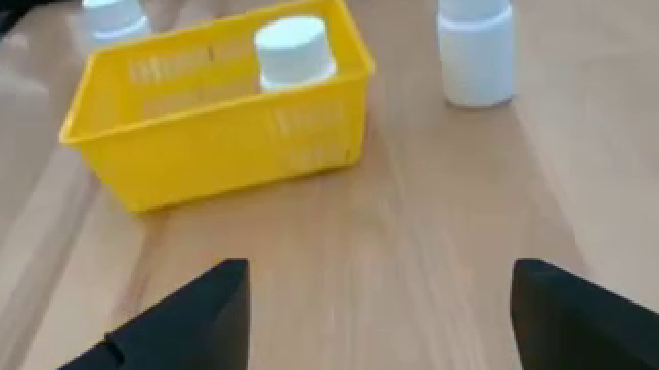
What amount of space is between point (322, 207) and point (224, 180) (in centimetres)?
5.1

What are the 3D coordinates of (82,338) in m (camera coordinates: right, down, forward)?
(-0.106, 0.066, 0.285)

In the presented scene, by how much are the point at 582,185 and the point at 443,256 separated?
0.076 m

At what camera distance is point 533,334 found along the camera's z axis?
98 millimetres

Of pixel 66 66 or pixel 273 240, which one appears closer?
pixel 273 240

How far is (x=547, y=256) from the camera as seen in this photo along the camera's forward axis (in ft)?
0.901

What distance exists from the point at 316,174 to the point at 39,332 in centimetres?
15.2

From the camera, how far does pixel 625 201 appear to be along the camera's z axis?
0.960 ft

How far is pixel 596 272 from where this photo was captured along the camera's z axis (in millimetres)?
263

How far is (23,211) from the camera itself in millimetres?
374

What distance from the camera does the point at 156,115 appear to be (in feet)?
1.341

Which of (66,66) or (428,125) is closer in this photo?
(428,125)

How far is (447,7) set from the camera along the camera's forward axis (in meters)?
0.346

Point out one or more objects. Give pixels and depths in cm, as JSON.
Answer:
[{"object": "basket", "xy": [220, 107], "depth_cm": 30.5}]

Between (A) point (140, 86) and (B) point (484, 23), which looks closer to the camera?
(B) point (484, 23)

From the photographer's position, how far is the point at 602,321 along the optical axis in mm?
80

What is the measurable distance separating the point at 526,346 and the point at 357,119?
0.235 metres

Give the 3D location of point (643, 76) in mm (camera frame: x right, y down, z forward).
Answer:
(174, -60, 369)
